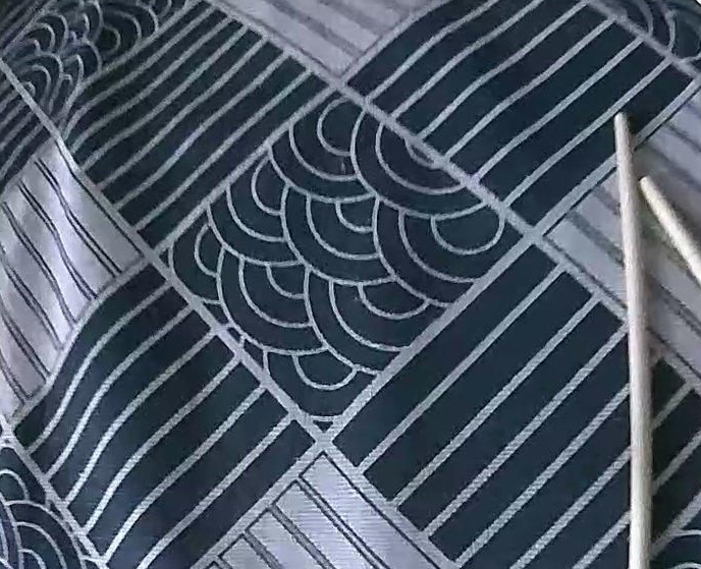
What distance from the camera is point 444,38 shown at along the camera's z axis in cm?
18.9

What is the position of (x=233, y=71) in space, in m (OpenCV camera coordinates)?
(-0.041, -0.074, 0.206)

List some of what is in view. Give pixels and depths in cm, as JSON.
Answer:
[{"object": "patterned tablecloth", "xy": [272, 379], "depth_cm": 17.2}, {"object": "patterned cloth", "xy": [435, 399], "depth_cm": 15.8}, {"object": "chopsticks", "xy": [639, 460], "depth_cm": 13.8}]

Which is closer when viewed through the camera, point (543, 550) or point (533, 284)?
point (543, 550)

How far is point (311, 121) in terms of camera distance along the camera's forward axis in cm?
19.3

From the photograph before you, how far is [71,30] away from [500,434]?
0.234m

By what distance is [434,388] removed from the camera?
0.522 ft

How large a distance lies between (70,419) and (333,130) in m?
0.122

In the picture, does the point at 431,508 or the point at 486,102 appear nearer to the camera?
the point at 431,508

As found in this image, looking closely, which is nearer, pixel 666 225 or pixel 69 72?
pixel 666 225

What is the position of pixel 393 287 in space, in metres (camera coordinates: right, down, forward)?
(0.012, 0.001, 0.171)

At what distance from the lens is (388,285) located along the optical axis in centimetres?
17.1

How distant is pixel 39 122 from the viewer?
0.737ft

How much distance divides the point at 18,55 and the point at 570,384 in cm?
26.3

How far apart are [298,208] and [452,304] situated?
0.055 metres

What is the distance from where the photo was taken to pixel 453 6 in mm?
193

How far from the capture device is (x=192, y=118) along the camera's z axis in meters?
0.205

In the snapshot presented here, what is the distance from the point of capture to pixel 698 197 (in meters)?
0.155
